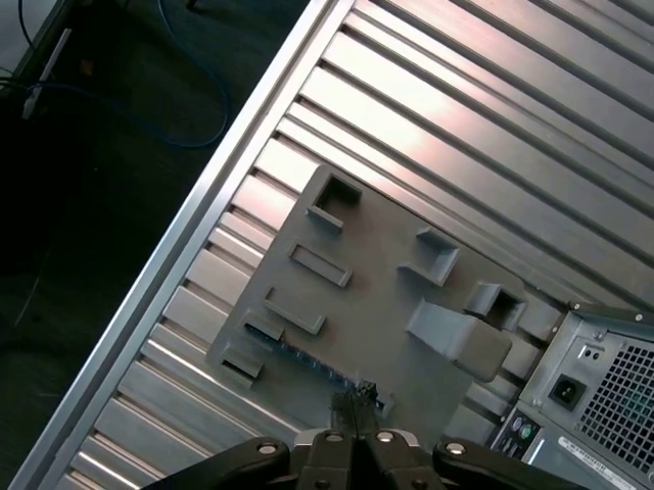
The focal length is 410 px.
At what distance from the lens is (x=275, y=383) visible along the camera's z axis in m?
0.36

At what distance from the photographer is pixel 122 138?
1214 millimetres

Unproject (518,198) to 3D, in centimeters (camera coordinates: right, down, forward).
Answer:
(17.8, -4.8, 37.2)

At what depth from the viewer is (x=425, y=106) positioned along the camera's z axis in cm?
37.5

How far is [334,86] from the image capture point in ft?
1.23

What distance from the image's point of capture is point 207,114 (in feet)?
4.01

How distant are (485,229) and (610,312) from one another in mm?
117

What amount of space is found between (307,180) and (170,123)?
3.334 feet

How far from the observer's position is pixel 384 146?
37.4cm

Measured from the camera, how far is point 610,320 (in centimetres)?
31.1

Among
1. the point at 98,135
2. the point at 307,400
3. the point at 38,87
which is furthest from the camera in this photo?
the point at 98,135

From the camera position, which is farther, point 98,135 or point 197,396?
point 98,135

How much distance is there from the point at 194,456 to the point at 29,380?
1.12 metres

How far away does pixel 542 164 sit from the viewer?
373 millimetres

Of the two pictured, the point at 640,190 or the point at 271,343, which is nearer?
the point at 271,343

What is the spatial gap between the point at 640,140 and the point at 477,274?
0.652 feet

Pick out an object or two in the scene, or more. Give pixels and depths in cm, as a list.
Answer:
- holder [393,291]: 36.2 cm
- open computer case [604,382]: 30.1 cm
- slatted metal table [465,123]: 37.5 cm

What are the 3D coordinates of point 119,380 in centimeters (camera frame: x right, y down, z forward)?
(-18.7, 11.8, 36.5)
